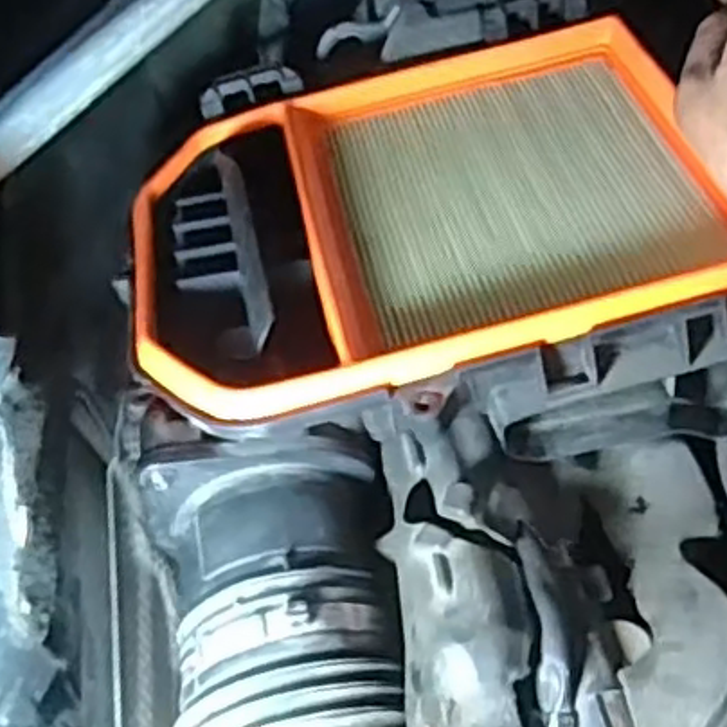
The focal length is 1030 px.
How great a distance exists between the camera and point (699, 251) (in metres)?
0.36

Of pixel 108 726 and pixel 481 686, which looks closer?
pixel 481 686

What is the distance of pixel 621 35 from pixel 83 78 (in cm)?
24.1

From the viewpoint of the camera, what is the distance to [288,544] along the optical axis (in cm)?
33.8

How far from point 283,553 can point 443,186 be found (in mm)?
171

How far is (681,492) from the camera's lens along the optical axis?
37.1 centimetres

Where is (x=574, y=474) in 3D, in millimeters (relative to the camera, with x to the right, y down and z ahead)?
(77, 40, 371)

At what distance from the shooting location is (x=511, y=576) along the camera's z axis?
329 mm

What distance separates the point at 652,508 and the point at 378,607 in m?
0.11

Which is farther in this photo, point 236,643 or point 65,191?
point 65,191

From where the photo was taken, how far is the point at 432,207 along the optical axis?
0.41 metres

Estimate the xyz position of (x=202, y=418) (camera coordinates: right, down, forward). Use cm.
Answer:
(-5.5, 1.9, 35.7)

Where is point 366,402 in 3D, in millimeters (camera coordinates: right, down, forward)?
(1, 14, 359)

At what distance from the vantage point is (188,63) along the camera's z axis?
55.0 cm

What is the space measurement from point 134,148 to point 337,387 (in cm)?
22.5

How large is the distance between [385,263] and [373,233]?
0.02 m

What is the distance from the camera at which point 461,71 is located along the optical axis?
474 mm

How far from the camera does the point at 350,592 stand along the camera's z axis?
33.5 cm

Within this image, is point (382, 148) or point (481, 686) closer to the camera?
point (481, 686)

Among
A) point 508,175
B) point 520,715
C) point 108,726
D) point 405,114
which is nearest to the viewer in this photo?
point 520,715

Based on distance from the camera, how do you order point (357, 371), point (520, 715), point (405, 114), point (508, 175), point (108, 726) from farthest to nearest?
point (405, 114), point (508, 175), point (108, 726), point (357, 371), point (520, 715)

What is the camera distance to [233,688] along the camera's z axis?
0.31 metres

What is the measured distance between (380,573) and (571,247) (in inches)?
5.48
